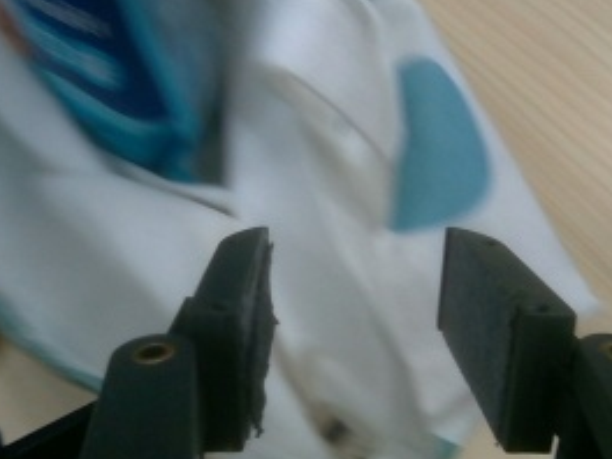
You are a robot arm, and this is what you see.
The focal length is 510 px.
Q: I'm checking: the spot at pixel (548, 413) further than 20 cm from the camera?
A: nope
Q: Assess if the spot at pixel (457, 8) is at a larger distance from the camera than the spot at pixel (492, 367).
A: yep
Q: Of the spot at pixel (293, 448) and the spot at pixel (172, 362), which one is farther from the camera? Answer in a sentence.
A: Of the two, the spot at pixel (172, 362) and the spot at pixel (293, 448), the farther is the spot at pixel (293, 448).
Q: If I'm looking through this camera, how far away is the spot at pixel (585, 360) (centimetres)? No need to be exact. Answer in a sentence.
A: In camera coordinates, the spot at pixel (585, 360) has a depth of 7 cm.
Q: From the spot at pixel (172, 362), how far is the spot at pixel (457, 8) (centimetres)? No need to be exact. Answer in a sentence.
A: The 3D distance between the spot at pixel (172, 362) and the spot at pixel (457, 8) comes to 27 cm.
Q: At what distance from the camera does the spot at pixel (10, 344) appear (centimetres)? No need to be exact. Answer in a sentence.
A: The spot at pixel (10, 344) lies at roughly 20 cm from the camera.
